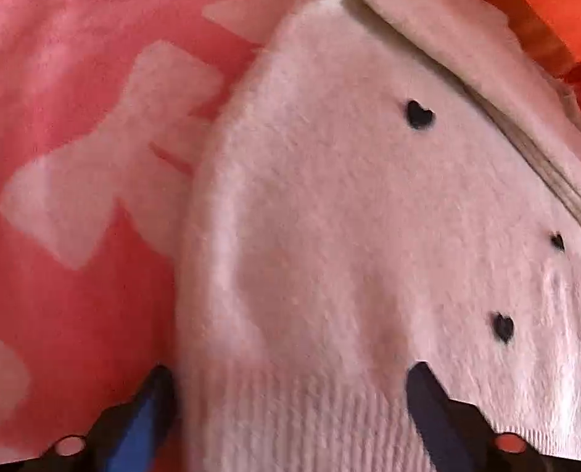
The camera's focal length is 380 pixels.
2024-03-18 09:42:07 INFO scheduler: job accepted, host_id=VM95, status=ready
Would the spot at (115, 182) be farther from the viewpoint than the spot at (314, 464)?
Yes
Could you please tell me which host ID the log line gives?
The host ID is VM95.
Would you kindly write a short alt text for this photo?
Close-up of a soft, pale knit with dark hearts on a reddish patterned cloth.
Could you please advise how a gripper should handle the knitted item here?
Pinch a fold of the fabric gently and lift slowly so the knit doesn't snag or stretch.
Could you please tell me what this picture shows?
A pale pink knit garment with small dark hearts lies on a red-pink fabric with a lighter bow pattern, with the tips of a gripper visible at the bottom edge.
